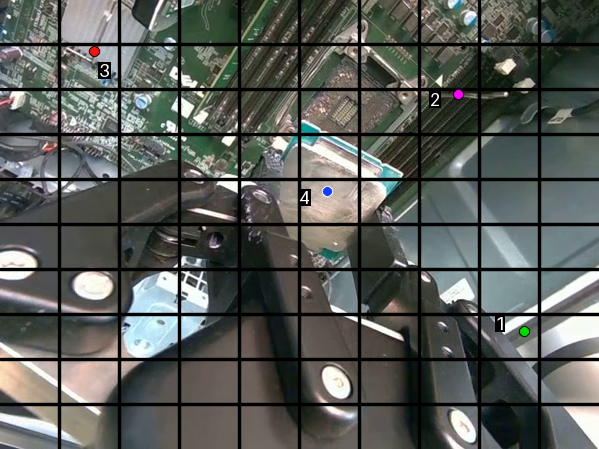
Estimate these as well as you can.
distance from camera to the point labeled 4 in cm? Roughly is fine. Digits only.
14
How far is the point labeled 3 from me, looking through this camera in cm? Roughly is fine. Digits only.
24
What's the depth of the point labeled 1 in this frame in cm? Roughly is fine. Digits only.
17
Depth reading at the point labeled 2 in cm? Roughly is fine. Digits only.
26
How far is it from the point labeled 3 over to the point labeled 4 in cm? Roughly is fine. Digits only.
20
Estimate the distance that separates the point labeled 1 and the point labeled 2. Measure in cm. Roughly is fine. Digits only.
16
